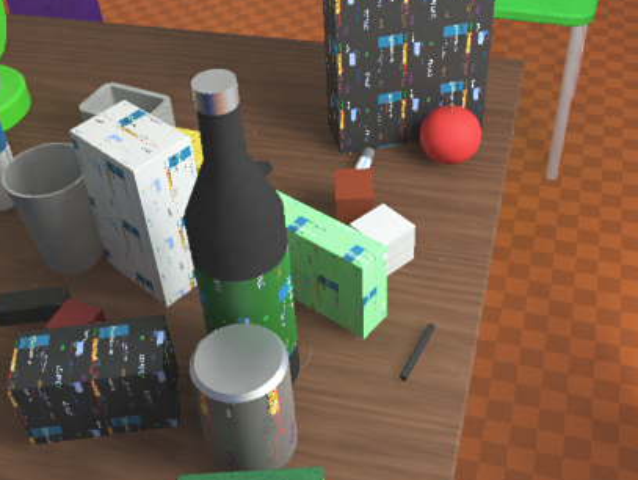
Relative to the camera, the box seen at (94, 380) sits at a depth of 651 millimetres.
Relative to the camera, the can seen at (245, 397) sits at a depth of 593 millimetres.
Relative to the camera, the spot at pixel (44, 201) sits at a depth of 763 millimetres.
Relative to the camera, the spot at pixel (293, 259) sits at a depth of 767 millimetres.
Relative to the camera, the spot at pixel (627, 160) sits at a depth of 2161 millimetres.
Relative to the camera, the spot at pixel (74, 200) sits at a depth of 779 millimetres.
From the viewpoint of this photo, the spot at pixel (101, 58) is 1159 millimetres away.
